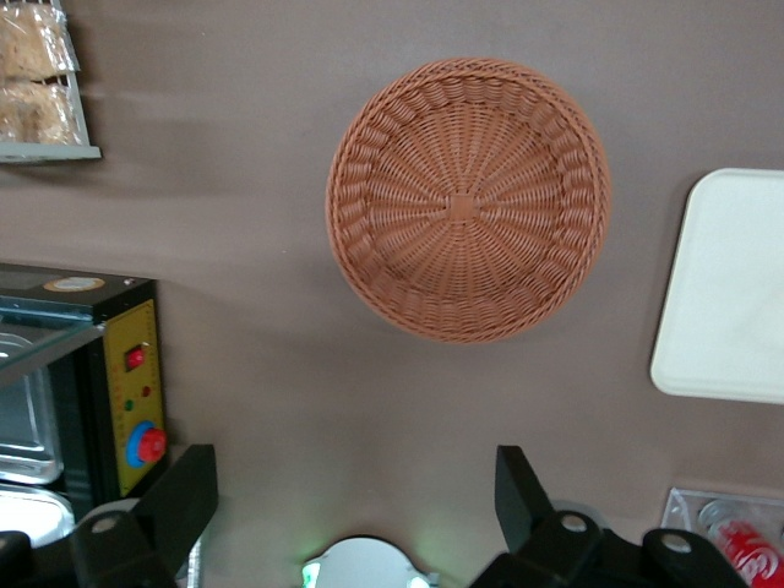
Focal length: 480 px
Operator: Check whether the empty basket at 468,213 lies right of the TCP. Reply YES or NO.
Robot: YES
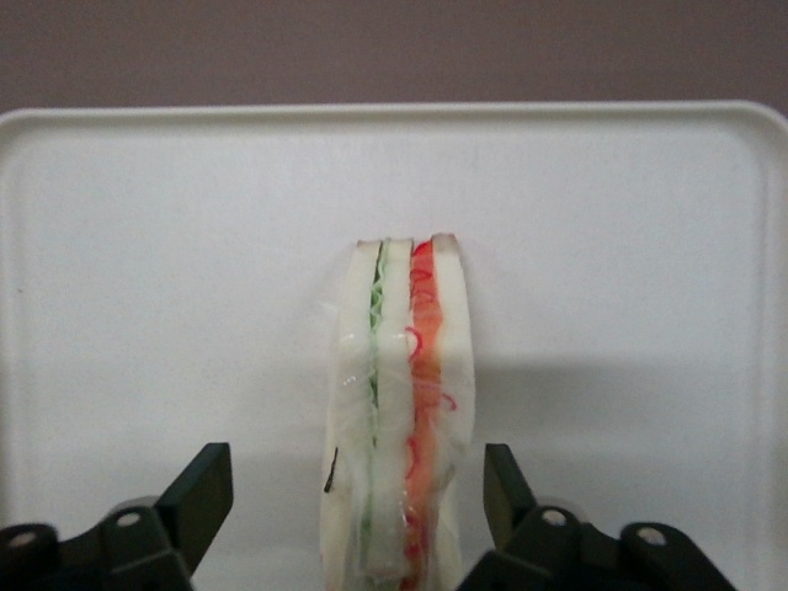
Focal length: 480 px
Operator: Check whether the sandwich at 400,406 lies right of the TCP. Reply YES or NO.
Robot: YES
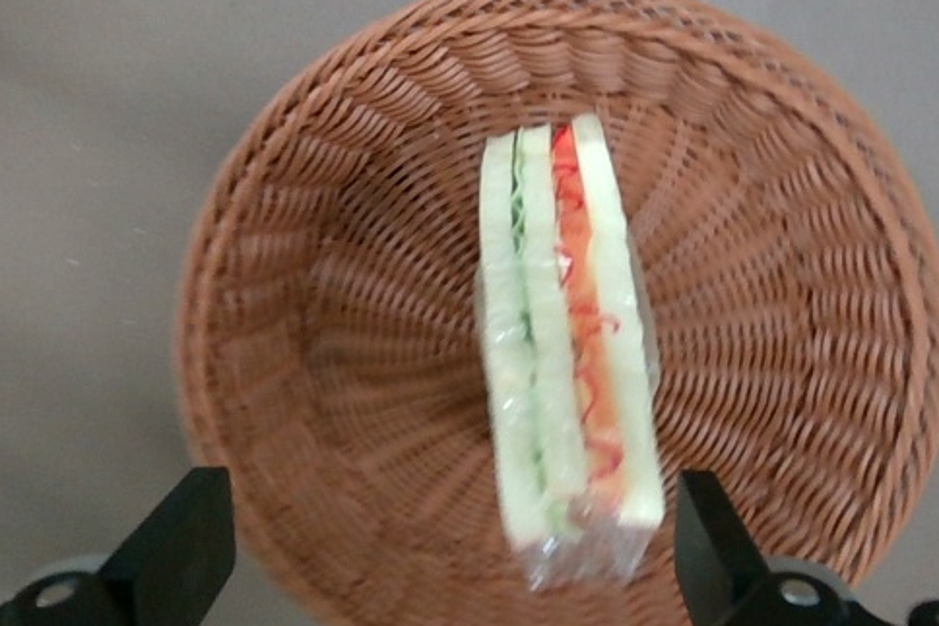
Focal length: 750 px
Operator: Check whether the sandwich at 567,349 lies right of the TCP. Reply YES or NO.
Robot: YES
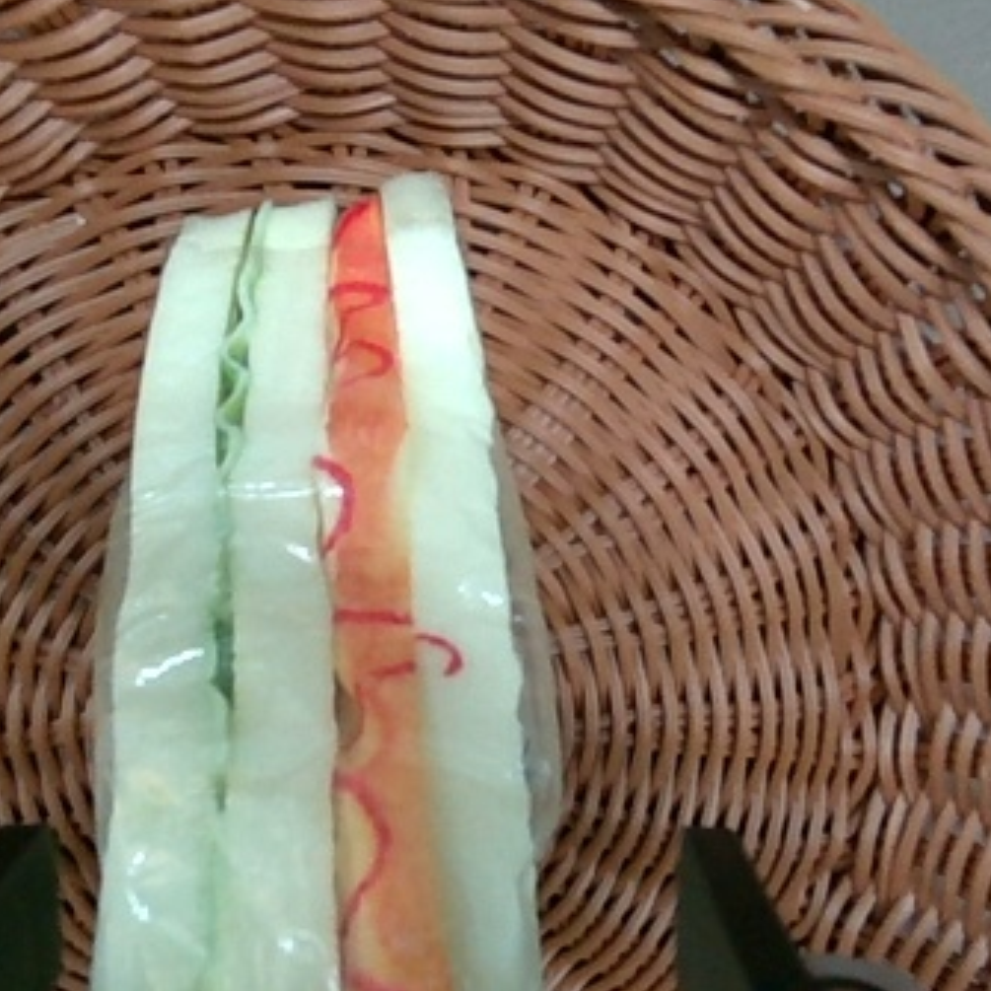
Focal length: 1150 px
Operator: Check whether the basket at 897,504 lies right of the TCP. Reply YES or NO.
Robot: YES
